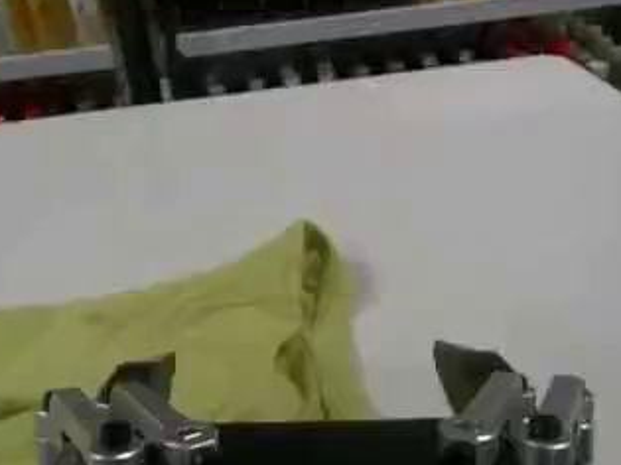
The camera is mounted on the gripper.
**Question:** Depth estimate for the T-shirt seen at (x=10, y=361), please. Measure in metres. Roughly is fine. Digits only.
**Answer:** 0.35

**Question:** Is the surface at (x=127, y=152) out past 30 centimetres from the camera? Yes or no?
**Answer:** yes

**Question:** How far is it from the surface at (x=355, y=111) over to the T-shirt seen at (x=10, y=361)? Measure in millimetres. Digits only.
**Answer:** 381

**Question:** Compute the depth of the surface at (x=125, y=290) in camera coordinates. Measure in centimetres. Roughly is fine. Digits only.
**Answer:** 40

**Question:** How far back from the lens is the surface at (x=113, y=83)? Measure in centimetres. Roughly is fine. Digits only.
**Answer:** 133

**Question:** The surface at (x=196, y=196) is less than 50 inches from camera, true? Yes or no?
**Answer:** yes

